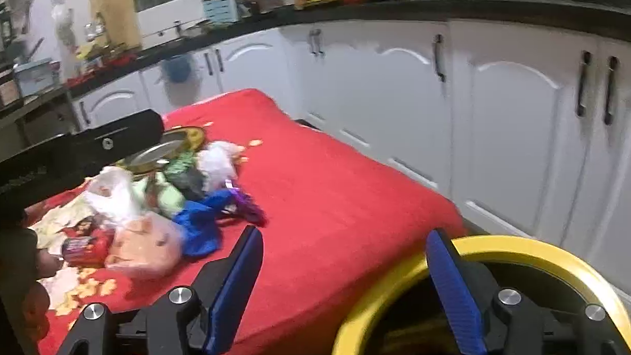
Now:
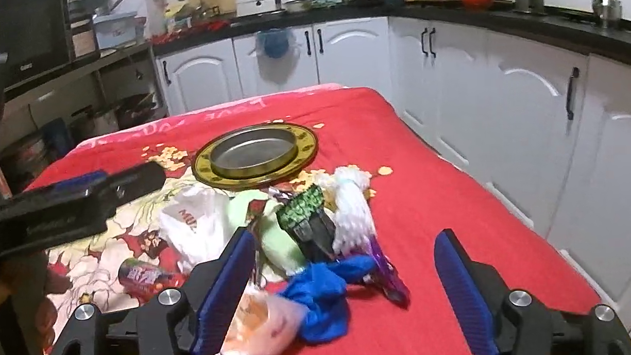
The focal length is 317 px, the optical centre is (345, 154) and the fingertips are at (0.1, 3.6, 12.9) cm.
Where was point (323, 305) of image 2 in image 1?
[197, 224]
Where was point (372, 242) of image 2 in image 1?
[232, 182]
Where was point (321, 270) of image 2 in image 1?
[195, 205]
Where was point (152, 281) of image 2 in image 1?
[84, 245]
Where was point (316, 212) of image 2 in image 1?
[190, 166]
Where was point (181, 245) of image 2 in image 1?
[100, 208]
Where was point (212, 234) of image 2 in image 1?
[122, 197]
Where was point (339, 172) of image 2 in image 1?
[211, 144]
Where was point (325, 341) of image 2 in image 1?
[204, 256]
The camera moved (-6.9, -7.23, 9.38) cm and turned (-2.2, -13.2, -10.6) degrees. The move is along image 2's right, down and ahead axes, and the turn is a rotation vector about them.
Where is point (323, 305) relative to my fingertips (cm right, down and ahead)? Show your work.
Match in image 1: (197, 224)
Lens distortion: large, but it has little effect on this depth
Without the rotation = (197, 224) rotated by (2.2, 13.2, 10.6) degrees = (271, 187)
Parallax in y = 187 − 305 = -118 px
Pixels from centre = 187 − 154 = 33 px
Depth = (focal length × move down − pixels from centre × move ahead) / parallax = (317 × (-7.23) − 33 × 9.38) / (-118) = (-2291.91 − 309.54) / (-118) = -2601.45 / (-118) = 22.0 cm
Right of the camera ≈ -1.6 cm
Down from the camera ≈ 11.4 cm
From the fingertips = (right, down, depth) − fingertips = (-1.6, 11.4, 22.0) − (0.1, 3.6, 12.9) = (-1.7, 7.8, 9.1) cm
Is that point where the fingertips would close? no
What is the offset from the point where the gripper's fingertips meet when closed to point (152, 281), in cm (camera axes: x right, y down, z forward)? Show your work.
Match in image 1: (84, 245)
Lens distortion: too large to triangulate
Depth by eye ≈ 23.0 cm
Right of the camera ≈ -17.3 cm
Down from the camera ≈ 11.4 cm
From the fingertips = (right, down, depth) − fingertips = (-17.3, 11.4, 23.0) − (0.1, 3.6, 12.9) = (-17.4, 7.8, 10.1) cm
Is that point where the fingertips would close? no
